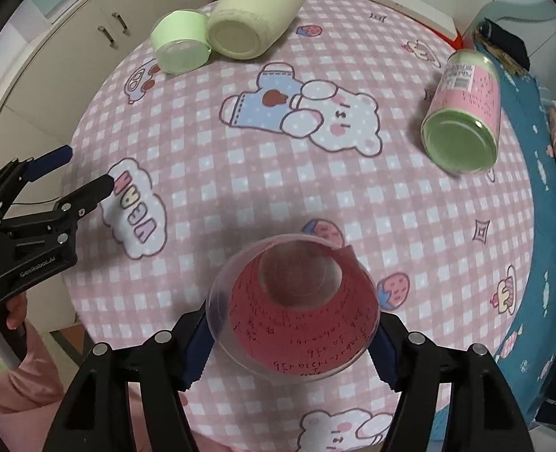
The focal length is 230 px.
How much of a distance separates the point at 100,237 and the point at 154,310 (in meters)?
0.08

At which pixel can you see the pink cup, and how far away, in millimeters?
(298, 307), 94 millimeters

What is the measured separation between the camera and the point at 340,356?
0.08 metres

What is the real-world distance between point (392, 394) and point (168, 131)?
29.6 centimetres

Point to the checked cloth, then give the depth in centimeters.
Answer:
[272,182], 16.9 centimeters

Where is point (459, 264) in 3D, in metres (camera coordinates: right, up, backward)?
(0.155, -0.032, -0.155)

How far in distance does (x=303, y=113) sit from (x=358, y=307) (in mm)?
157

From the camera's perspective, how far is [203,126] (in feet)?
0.59

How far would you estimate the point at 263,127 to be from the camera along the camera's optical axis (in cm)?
17.7

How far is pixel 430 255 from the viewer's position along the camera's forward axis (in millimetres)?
157

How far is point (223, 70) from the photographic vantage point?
0.19 m

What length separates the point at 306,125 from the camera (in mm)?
176

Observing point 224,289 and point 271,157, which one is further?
point 271,157

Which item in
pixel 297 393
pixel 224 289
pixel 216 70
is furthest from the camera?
pixel 216 70

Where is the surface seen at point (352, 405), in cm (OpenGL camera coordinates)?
(5.8, -14.3, -14.0)

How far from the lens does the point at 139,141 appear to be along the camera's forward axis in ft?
0.59

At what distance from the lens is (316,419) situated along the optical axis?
0.14m

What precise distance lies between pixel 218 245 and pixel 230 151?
7.2cm

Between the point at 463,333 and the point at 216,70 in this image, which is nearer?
the point at 463,333
